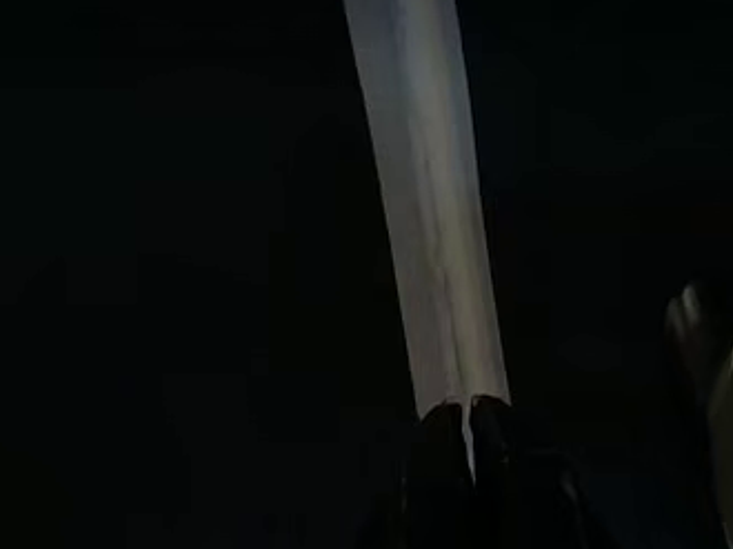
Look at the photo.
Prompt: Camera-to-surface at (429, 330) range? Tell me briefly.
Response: From the lens, the surface at (429, 330) is about 21.9in away.

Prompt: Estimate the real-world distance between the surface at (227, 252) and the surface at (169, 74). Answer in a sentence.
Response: The distance of the surface at (227, 252) from the surface at (169, 74) is about 4.6in.

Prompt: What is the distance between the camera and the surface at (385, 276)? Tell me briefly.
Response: Measured from the camera, the surface at (385, 276) is 22.2in away.

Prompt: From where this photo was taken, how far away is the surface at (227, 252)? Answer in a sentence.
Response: The z-distance from the camera to the surface at (227, 252) is 22.9in.

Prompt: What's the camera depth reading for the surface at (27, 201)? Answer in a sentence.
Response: Relative to the camera, the surface at (27, 201) sits at a depth of 23.9in.

